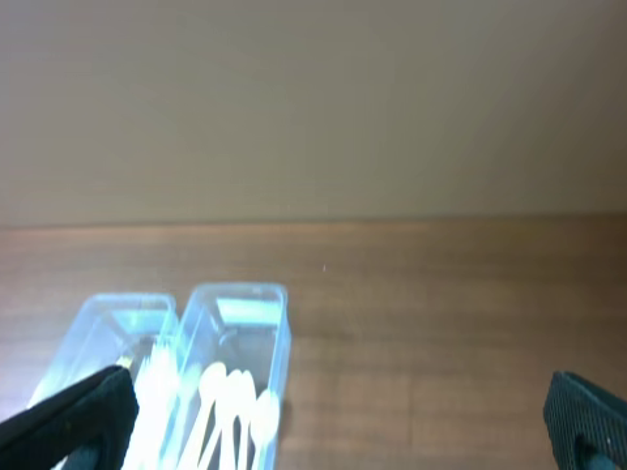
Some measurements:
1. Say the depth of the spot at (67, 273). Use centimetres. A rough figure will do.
76 centimetres
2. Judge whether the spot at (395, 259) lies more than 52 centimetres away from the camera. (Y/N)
Y
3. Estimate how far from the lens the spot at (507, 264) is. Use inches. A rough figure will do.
26 inches
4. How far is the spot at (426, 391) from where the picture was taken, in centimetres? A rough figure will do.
54 centimetres
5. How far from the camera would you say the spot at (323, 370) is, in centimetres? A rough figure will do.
58 centimetres
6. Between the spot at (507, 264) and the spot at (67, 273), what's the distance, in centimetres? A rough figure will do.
74 centimetres
